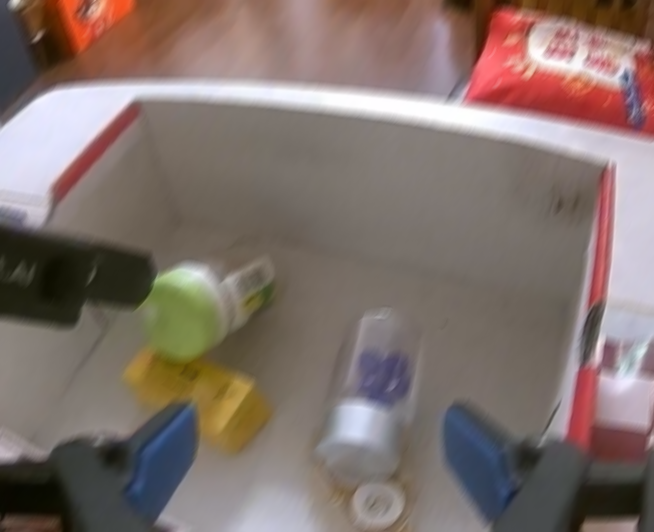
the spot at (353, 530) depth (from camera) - 26.0 cm
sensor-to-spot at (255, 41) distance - 227.8 cm
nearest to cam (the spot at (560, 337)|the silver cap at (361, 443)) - The silver cap at (361, 443)
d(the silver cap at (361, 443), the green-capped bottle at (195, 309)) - 10.4 cm
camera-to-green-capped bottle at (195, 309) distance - 28.0 cm
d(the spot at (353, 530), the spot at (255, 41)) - 229.9 cm
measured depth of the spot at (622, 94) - 83.5 cm
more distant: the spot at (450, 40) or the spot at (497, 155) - The spot at (450, 40)
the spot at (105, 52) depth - 240.4 cm
